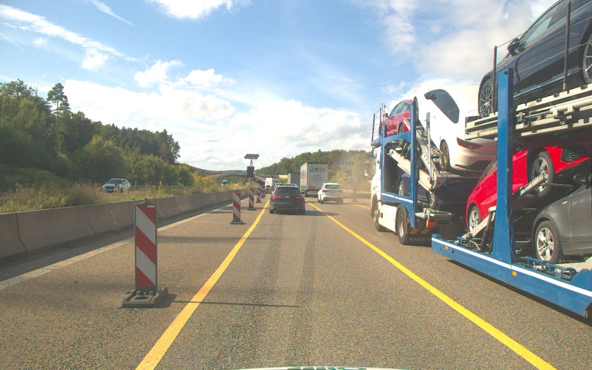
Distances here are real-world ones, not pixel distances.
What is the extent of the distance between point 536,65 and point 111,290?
6.24m

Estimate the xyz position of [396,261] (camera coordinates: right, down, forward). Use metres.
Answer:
(1.96, 1.55, 10.22)

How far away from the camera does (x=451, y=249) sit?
31.6ft

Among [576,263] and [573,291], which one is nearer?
[573,291]

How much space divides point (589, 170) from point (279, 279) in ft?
15.0

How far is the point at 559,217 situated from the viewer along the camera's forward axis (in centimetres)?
658

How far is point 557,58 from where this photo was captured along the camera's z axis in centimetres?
645

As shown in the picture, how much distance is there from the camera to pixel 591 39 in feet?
18.2

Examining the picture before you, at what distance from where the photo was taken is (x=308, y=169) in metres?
58.9

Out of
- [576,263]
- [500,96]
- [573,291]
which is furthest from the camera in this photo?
[500,96]

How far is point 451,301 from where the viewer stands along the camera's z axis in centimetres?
660

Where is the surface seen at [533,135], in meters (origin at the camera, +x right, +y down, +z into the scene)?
(3.33, -0.64, 7.12)

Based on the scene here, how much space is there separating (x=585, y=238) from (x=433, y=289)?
7.00 ft

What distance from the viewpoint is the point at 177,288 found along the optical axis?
6735 millimetres

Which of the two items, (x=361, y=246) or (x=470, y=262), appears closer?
(x=470, y=262)

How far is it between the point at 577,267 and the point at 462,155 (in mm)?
4721

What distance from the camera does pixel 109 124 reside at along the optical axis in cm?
624

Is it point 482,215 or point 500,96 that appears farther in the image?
point 482,215

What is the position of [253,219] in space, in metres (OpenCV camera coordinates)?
(-1.97, 1.50, 20.91)

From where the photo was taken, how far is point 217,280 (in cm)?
779

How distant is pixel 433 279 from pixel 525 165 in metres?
2.43

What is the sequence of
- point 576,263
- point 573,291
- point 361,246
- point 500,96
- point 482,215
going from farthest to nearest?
point 361,246 → point 482,215 → point 500,96 → point 576,263 → point 573,291

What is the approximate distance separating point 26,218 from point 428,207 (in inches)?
351
